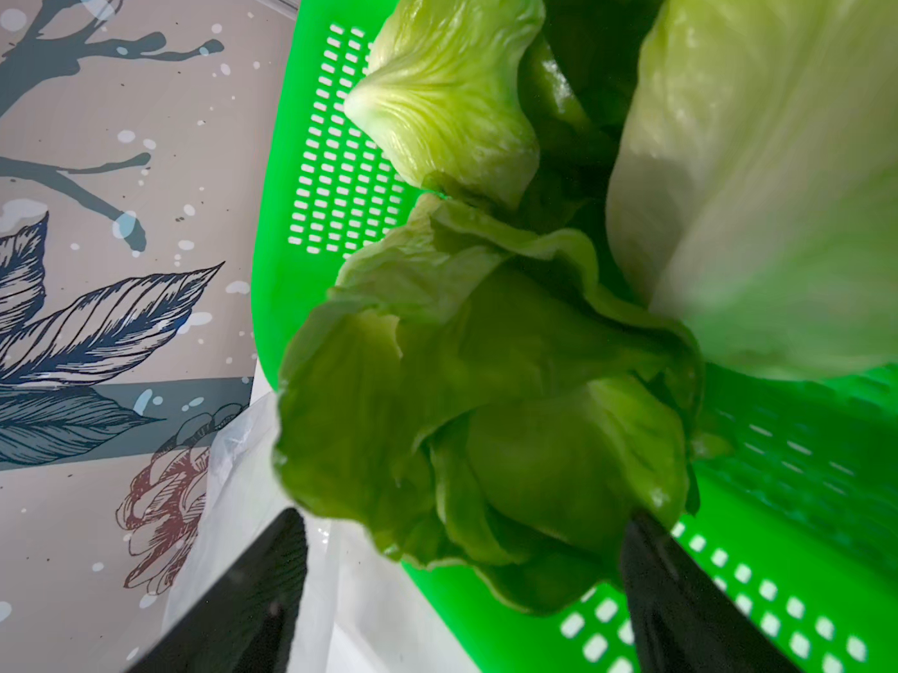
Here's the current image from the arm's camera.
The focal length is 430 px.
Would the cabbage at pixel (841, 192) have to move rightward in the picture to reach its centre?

no

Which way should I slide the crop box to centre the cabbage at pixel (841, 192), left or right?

right

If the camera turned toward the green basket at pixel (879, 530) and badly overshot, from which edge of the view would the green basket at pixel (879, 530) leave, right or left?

left

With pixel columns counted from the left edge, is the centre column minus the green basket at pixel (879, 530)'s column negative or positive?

negative

